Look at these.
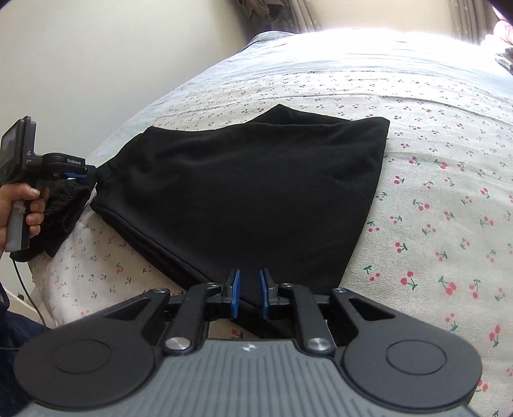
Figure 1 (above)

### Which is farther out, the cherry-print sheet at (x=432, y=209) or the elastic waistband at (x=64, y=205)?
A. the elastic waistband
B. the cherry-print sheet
A

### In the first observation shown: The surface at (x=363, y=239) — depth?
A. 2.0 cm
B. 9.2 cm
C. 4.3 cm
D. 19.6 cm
D

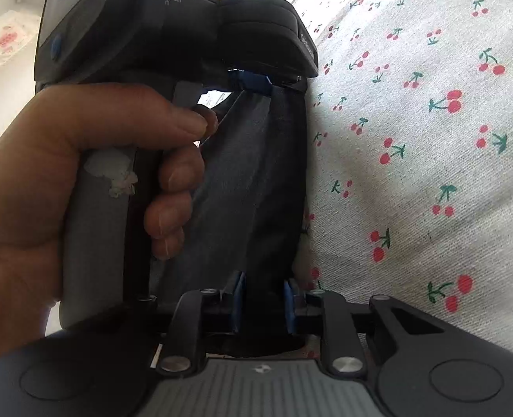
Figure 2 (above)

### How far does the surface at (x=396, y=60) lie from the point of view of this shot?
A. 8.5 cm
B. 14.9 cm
B

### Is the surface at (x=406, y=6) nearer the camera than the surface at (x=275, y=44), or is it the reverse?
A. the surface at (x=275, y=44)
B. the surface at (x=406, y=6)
A

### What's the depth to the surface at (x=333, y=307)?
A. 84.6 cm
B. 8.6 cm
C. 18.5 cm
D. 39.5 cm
B

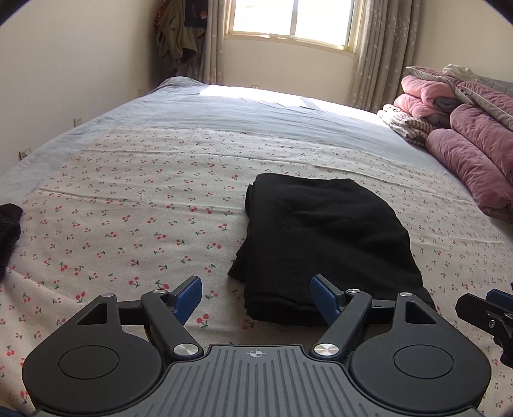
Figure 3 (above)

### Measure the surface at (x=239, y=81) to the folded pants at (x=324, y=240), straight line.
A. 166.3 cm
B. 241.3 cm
B

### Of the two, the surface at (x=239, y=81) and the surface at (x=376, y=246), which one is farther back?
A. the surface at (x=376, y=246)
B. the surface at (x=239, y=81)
B

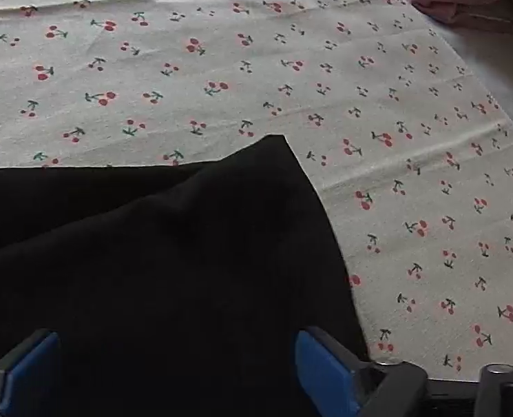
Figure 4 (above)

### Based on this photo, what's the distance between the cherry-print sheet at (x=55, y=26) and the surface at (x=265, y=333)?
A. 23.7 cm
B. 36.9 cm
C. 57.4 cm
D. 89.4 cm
A

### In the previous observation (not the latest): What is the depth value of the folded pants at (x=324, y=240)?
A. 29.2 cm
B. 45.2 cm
A

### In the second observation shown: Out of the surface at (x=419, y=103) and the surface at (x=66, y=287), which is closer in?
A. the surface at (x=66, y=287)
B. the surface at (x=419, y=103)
A

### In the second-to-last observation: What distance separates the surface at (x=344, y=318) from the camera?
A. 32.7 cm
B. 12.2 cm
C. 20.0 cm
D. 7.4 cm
D

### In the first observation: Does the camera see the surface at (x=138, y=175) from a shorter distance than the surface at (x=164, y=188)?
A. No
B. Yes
A

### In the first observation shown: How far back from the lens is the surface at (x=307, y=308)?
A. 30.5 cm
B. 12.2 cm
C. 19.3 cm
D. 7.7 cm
D

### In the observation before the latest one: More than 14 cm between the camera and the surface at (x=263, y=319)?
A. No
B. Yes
B

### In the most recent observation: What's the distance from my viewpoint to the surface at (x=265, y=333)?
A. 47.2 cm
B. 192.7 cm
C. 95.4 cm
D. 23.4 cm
D

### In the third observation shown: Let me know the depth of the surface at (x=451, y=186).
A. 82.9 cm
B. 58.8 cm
B

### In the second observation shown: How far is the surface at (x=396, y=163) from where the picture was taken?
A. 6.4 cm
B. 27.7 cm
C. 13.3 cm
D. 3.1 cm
C

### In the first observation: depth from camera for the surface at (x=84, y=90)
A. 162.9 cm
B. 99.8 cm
B

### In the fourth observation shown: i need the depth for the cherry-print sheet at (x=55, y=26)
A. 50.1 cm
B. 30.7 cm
B

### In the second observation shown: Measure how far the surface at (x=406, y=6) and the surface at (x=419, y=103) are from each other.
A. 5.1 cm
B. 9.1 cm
B

